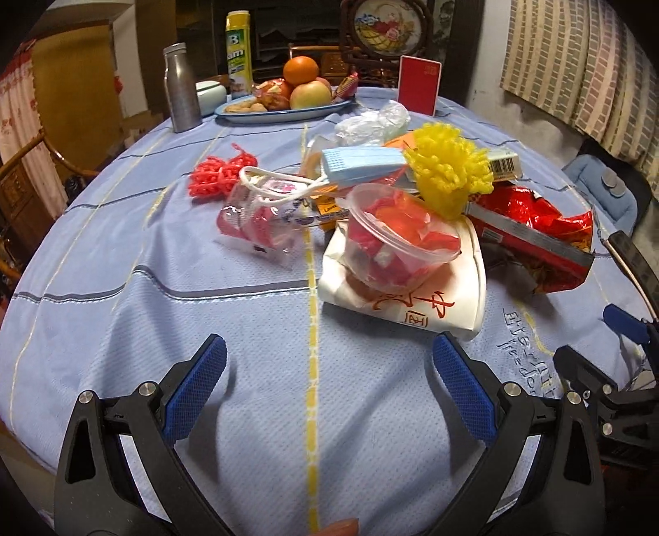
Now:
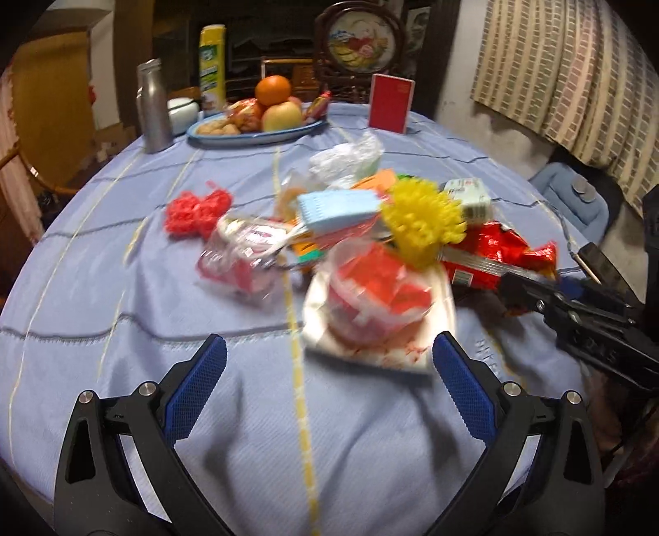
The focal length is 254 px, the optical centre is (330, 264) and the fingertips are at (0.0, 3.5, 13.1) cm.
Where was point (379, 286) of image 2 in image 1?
[403, 227]
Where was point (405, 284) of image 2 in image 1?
[432, 232]
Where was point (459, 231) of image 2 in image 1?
[487, 181]
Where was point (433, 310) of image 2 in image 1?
[462, 261]
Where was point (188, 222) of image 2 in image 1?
[211, 184]
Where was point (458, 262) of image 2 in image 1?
[487, 221]
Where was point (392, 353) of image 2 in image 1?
[417, 305]
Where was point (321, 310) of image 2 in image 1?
[341, 261]
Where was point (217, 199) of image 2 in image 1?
[241, 161]
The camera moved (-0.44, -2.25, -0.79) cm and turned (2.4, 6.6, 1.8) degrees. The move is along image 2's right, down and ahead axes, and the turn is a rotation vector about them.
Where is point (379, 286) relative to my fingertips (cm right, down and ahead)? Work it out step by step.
Match in image 1: (403, 227)
Lens distortion: small
With the camera's turn undone = (403, 227) rotated by (-2.4, -6.6, -1.8) degrees = (371, 237)
Disparity in y = 237 - 286 = -49 px
Pixels from centre = 237 - 264 = -27 px
Depth = (focal length * move down - pixels from centre * move ahead) / disparity = (254 * (-2.25) - (-27) * (-0.79)) / (-49) = (-571.5 - 21.33) / (-49) = -592.83 / (-49) = 12.1 cm
Right of the camera = (x - centre x) * depth / focal length = (379 - 330) * 12.1 / 254 = 2.3 cm
Down from the camera = (y - centre y) * depth / focal length = (286 - 264) * 12.1 / 254 = 1.0 cm
Offset = (right, down, depth) - fingertips = (2.3, 1.0, 12.1) - (0.0, 3.5, 13.1) = (2.3, -2.5, -1.0) cm
Between the fingers? no
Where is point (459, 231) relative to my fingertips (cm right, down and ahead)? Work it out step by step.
Match in image 1: (487, 181)
Lens distortion: too large to triangulate
Estimated depth ≈ 12.7 cm
Right of the camera ≈ 7.1 cm
Down from the camera ≈ -1.8 cm
Offset = (right, down, depth) - fingertips = (7.1, -1.8, 12.7) - (0.0, 3.5, 13.1) = (7.1, -5.3, -0.4) cm
Between the fingers? no
